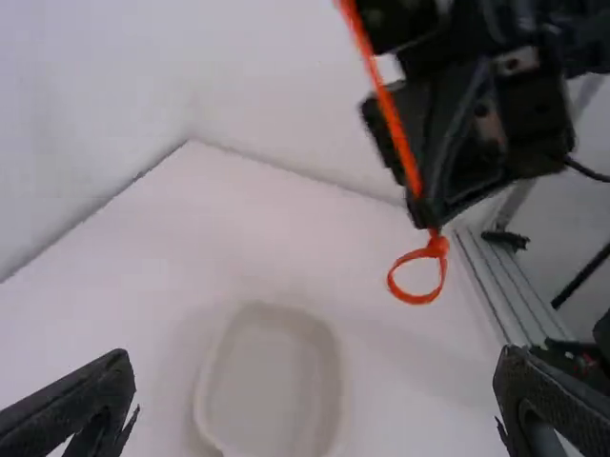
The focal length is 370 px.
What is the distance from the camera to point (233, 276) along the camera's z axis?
1.764 ft

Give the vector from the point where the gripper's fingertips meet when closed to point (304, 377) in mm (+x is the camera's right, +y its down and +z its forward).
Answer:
(-10, 131, 329)

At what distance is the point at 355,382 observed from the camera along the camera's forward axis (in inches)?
17.54

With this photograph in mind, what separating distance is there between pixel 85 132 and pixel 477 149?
1.735 feet

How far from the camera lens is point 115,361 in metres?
0.09

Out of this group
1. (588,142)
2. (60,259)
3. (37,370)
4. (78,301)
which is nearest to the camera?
(37,370)

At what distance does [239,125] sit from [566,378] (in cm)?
90.6

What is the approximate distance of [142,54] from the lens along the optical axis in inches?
23.77

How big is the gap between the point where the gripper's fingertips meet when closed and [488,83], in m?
0.15

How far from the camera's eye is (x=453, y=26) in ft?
0.59

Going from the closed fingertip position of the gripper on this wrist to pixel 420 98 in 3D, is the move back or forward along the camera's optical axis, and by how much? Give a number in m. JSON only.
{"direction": "forward", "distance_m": 0.081}

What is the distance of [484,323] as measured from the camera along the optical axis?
0.63 meters

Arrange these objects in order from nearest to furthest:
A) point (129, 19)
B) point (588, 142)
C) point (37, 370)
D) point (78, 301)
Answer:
point (37, 370), point (78, 301), point (129, 19), point (588, 142)

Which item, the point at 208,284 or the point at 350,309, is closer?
the point at 208,284

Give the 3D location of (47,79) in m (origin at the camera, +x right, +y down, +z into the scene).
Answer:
(-0.304, -0.174, 0.420)

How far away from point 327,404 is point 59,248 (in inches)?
15.48

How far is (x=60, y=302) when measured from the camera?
415 mm

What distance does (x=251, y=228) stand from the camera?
661 millimetres

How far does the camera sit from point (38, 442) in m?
0.06

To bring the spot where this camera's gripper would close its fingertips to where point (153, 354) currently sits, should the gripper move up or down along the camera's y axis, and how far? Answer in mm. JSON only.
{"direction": "down", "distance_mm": 97}

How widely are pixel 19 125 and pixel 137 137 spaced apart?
10.66 inches

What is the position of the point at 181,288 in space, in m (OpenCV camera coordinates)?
(-0.173, 0.075, 0.487)

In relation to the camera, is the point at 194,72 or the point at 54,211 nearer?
the point at 54,211

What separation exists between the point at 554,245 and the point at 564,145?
876 mm

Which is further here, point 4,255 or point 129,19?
point 129,19

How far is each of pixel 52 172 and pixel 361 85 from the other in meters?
0.62

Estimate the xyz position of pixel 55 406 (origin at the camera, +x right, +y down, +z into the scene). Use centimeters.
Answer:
(-4.7, 3.2, 6.7)
